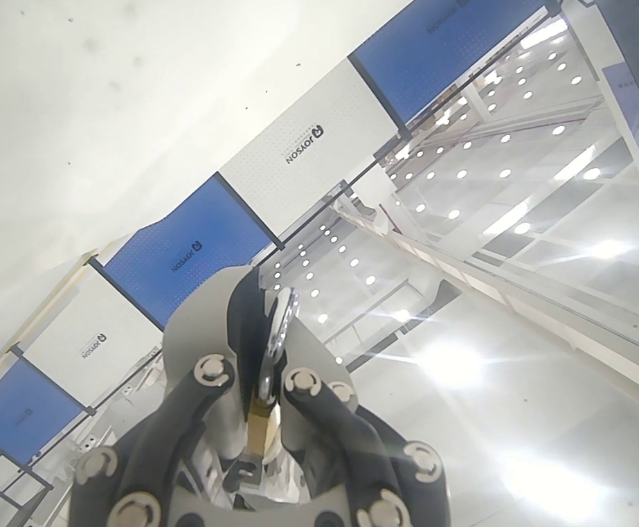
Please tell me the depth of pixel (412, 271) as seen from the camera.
The depth is 710 cm.

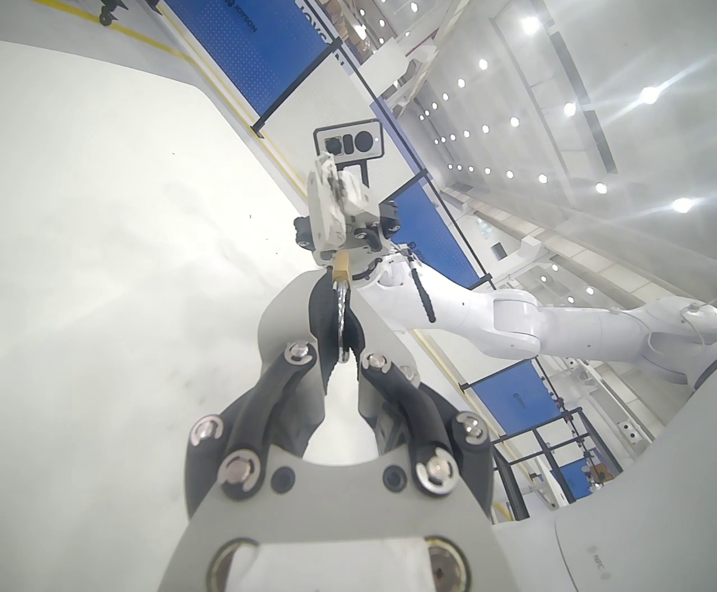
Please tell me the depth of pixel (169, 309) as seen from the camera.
The depth is 23 cm.

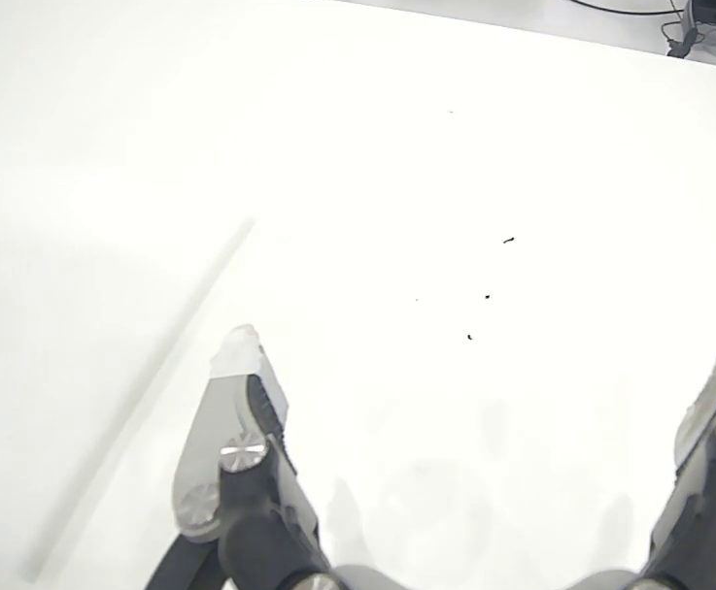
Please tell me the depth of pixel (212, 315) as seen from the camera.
The depth is 25 cm.

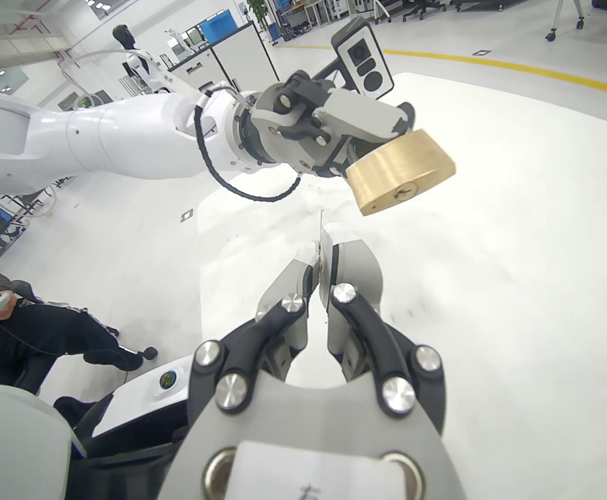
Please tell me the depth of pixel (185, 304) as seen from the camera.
The depth is 166 cm.

